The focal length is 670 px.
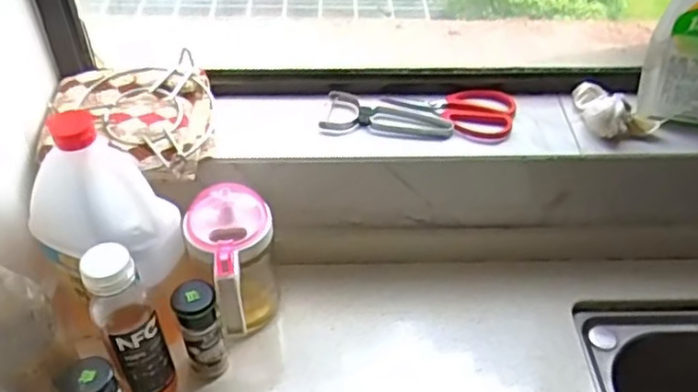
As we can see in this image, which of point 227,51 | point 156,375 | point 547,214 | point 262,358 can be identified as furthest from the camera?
point 227,51

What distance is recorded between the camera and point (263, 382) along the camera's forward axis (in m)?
0.659

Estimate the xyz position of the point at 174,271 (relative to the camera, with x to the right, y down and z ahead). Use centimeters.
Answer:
(-16.9, 7.4, 64.8)

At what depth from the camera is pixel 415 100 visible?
2.468 ft

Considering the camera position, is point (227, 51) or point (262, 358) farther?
point (227, 51)

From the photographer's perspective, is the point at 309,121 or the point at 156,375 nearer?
the point at 156,375

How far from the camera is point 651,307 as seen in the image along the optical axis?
75.3cm

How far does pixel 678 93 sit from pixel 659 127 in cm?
4.2

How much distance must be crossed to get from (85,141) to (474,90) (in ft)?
1.383

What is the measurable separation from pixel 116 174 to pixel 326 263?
28.2 cm

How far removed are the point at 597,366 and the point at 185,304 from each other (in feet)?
1.389

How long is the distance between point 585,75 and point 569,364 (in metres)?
0.329

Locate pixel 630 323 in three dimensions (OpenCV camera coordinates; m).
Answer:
(0.311, 0.141, 0.738)

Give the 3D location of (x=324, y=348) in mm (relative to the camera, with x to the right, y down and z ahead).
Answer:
(-25, 156, 685)

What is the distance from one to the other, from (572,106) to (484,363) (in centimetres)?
30.7

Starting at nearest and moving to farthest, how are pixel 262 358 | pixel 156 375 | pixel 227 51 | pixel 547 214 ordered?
1. pixel 156 375
2. pixel 262 358
3. pixel 547 214
4. pixel 227 51

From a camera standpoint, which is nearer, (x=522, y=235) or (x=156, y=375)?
(x=156, y=375)

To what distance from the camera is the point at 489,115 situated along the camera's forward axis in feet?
2.390

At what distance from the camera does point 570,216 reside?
758 millimetres

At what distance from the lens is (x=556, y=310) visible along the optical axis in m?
0.723

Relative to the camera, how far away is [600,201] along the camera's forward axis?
748mm

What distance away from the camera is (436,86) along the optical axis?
0.762 meters

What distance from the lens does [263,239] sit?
2.102 feet
